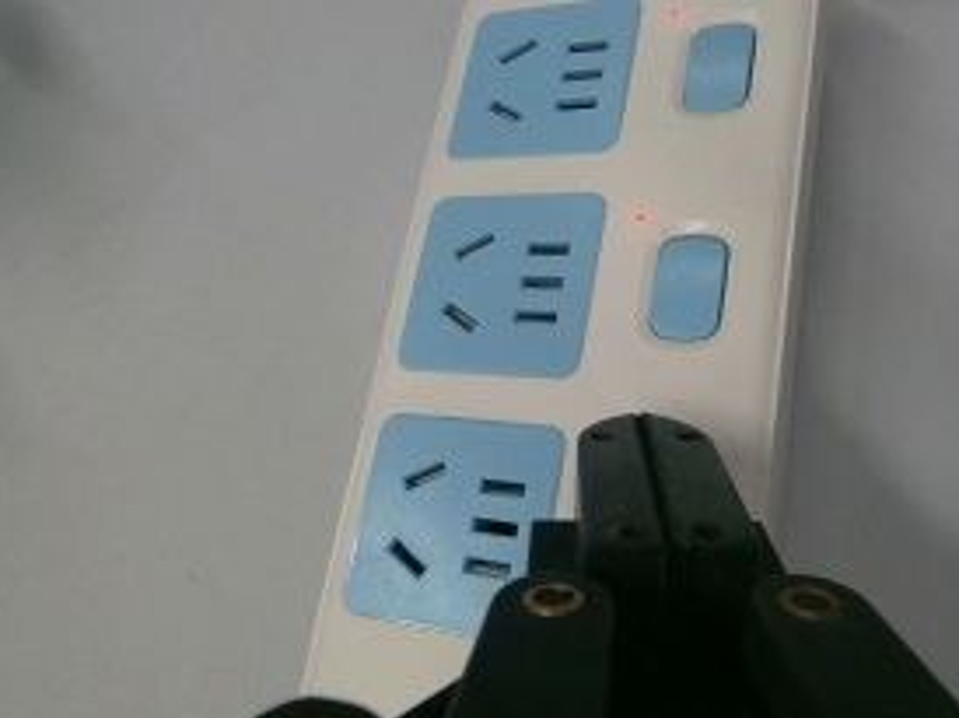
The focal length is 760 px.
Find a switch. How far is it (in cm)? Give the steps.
Pixel: (687, 313)
Endpoints: (656, 288), (722, 288)
Apparent size = 722 - 656 = 66 px
True size ≈ 1.0 cm
Depth = focal length × true size / apparent size = 760 × 1.0 / 66 = 11.5 cm
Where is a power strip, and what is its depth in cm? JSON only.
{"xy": [593, 306], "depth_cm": 12.5}
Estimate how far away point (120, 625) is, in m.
0.17
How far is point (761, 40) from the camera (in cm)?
13.0
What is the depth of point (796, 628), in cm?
6.5
